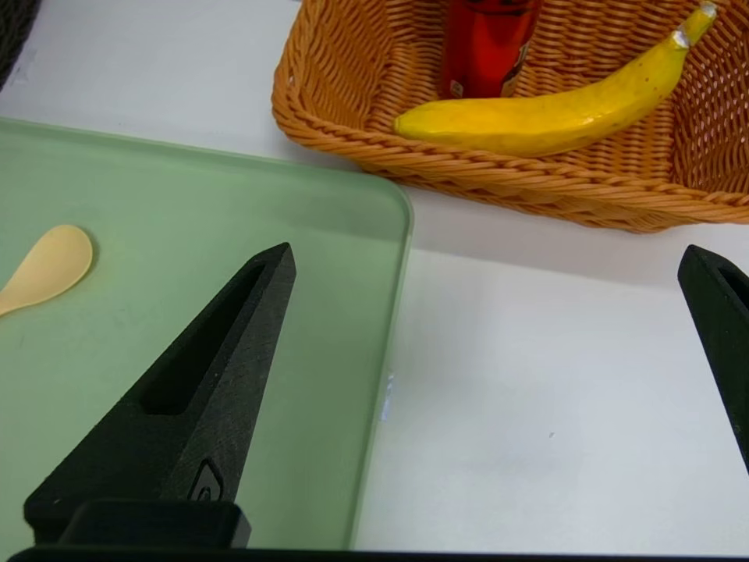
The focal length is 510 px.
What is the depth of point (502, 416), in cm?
30.5
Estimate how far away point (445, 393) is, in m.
0.308
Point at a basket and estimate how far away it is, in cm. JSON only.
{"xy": [698, 166], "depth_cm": 34.3}
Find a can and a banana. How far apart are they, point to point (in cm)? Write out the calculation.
Can: at (490, 24), depth ≈ 29.5 cm
Banana: at (539, 126), depth ≈ 33.3 cm
Offset across the image ≈ 6.0 cm
Depth offset = 33.3 − 29.5 = 3.8 cm
Straight-line distance = √(offset across the image² + depth offset²) = √(6.0² + 3.8²) = 7.1 cm
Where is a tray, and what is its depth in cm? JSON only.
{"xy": [178, 208], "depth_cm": 33.9}
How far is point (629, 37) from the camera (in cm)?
37.0
